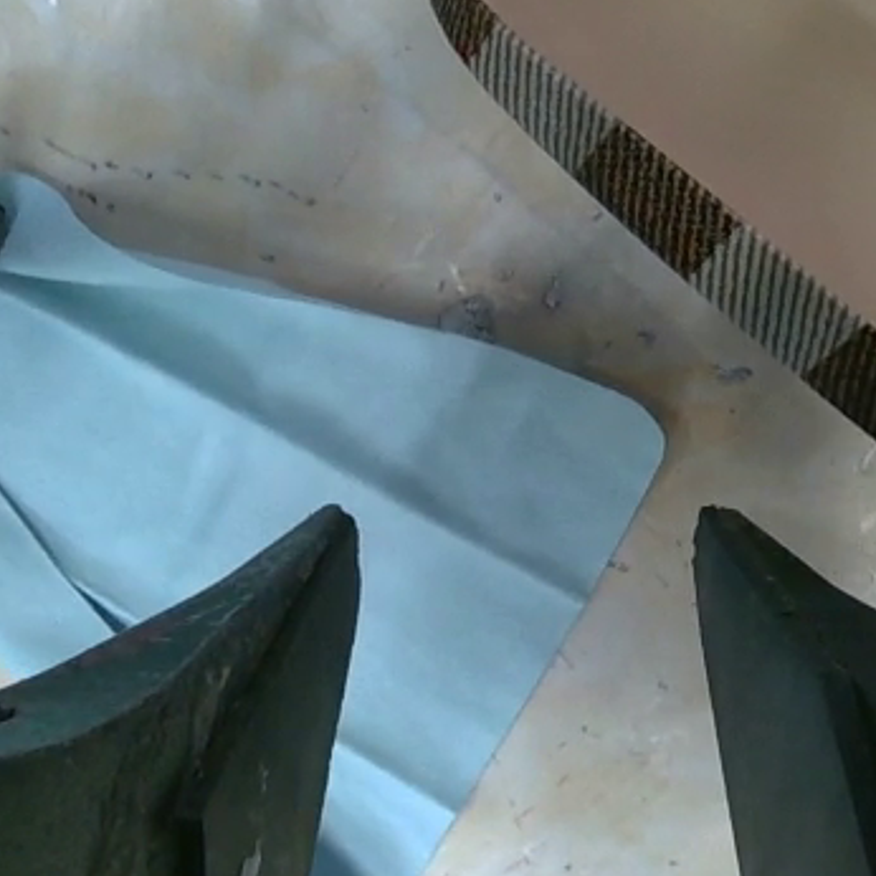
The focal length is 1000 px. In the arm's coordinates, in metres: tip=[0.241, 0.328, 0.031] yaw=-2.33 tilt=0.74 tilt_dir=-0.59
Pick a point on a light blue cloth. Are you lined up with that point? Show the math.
Light blue cloth: pixel (82, 429)
Where the gripper would land if lowered straight down: (549, 497)
Offset right in the image ≈ -0.085 m
Offset up in the image ≈ 0.008 m
Image right, in the arm's axes = (cos(yaw), sin(yaw)) = (cos(-2.33), sin(-2.33)) = (-0.688, -0.725)
Image up, in the arm's axes = (-sin(yaw), cos(yaw)) = (0.725, -0.688)
Move = offset right * image right + offset up * image up = -0.085 * (-0.688, -0.725) + 0.008 * (0.725, -0.688) = (0.064, 0.056) m
Goal = tip + move = (0.241, 0.328) + (0.064, 0.056) = (0.305, 0.384) m
Length of the move = sqrt(0.064^2 + 0.056^2) = 0.085 m
Lined up (within 0.02 m)? 0.085 >= 0.02, so no
